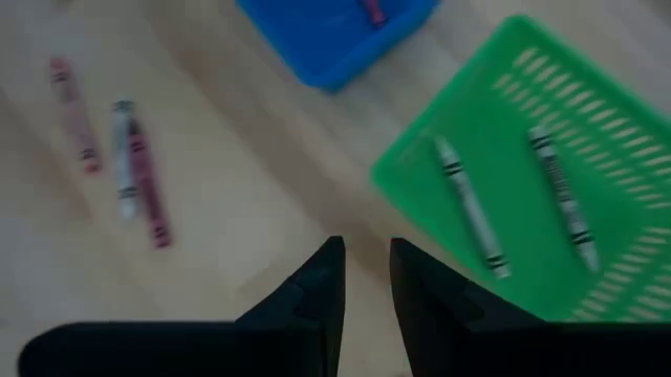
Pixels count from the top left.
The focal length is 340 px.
Left/right offset of the green basket at 546,189 with respect to the end effector?
A) left: 11.7 centimeters B) right: 11.7 centimeters
B) right: 11.7 centimeters
Distance from the jaw tips to the green basket at 546,189 along the approach axis?
A) 6.0 centimeters B) 16.9 centimeters C) 10.0 centimeters
C) 10.0 centimeters
